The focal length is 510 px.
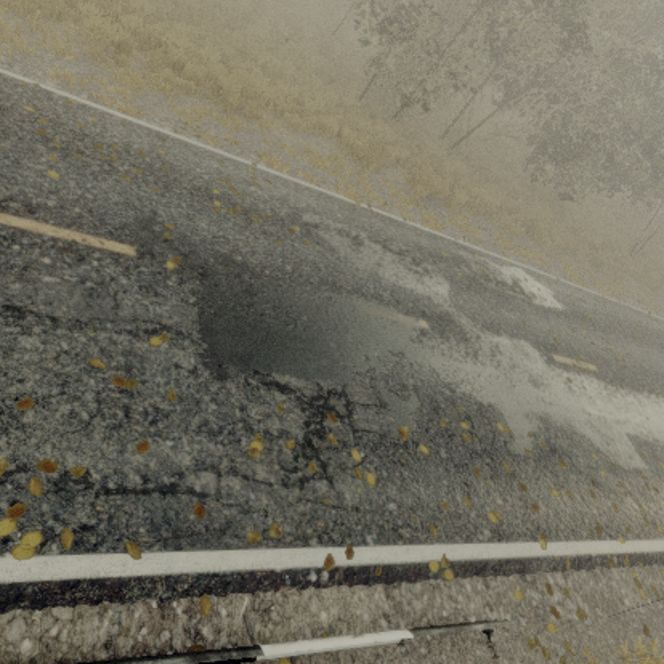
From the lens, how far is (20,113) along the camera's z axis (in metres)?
6.60

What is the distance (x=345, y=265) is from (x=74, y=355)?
16.7 feet

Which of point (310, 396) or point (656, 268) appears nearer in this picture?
point (310, 396)

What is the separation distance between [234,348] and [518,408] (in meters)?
5.10

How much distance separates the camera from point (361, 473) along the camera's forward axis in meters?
5.82

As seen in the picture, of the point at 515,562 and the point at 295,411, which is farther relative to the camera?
the point at 515,562

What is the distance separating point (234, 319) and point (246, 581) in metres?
3.00

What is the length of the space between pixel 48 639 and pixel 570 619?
19.3ft

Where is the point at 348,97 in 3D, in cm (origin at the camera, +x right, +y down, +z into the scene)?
(40, -709, 1573)

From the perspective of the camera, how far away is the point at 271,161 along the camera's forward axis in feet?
33.8

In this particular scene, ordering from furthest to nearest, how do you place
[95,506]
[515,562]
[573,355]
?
[573,355]
[515,562]
[95,506]

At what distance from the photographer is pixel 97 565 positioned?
367 cm

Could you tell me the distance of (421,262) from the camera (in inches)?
419

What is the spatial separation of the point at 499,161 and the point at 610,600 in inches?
676

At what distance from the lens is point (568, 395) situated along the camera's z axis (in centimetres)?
1013

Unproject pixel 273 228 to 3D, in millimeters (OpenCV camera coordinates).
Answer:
(-991, -1672, 8253)

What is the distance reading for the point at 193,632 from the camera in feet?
12.8

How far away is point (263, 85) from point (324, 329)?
331 inches

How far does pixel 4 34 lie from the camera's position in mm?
8024

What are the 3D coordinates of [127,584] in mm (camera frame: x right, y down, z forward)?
(-1579, 1940, 3748)

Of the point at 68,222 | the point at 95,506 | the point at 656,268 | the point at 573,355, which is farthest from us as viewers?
the point at 656,268

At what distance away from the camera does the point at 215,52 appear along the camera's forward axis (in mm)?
12772

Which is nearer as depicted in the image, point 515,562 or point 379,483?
point 379,483
